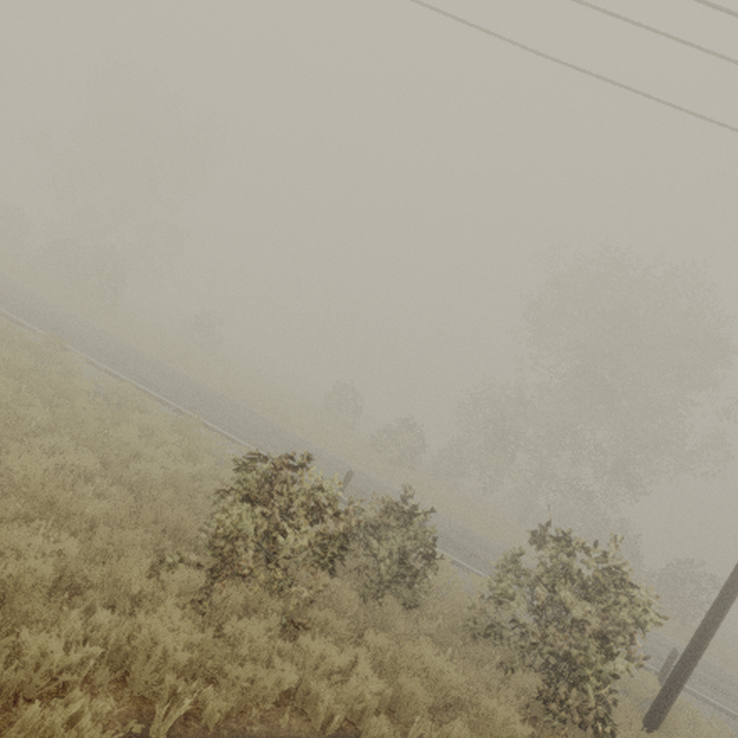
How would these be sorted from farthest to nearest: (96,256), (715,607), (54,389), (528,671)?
(96,256)
(54,389)
(715,607)
(528,671)

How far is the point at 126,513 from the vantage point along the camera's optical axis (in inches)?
275

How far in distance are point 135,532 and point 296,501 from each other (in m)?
2.07

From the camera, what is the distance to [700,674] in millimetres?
17410

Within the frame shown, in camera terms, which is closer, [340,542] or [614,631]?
[340,542]

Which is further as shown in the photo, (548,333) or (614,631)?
(548,333)

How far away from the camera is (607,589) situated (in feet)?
28.6

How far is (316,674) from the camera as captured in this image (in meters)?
6.16

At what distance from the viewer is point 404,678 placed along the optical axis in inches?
265

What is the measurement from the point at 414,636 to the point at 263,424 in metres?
12.4

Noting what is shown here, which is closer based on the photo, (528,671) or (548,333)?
(528,671)

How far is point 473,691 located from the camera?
7735 millimetres

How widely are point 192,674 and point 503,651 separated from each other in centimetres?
635

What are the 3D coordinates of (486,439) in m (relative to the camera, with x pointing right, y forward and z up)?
(6.87, 31.50, -4.24)

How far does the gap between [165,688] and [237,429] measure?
12.5 m

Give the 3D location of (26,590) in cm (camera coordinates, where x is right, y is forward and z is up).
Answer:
(-285, 435, -186)

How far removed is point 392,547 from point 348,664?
2386 millimetres

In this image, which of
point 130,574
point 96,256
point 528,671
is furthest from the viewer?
point 96,256

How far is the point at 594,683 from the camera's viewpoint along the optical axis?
7780 mm
